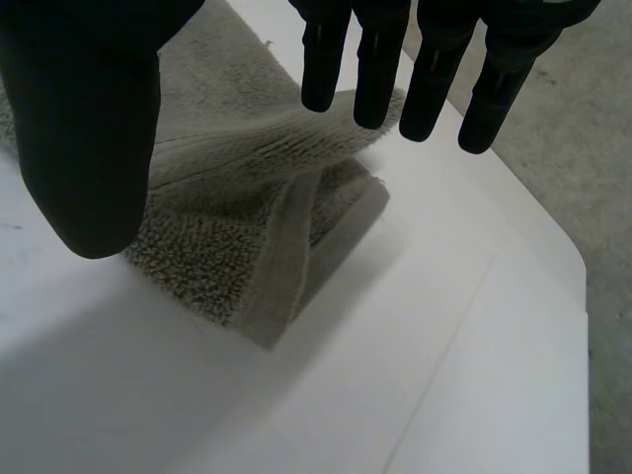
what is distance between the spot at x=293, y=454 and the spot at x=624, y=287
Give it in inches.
about 23.4 inches
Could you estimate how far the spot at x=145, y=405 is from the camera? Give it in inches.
about 5.1 inches
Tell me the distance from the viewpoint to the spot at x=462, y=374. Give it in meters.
about 0.230 meters
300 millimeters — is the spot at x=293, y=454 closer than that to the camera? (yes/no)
yes
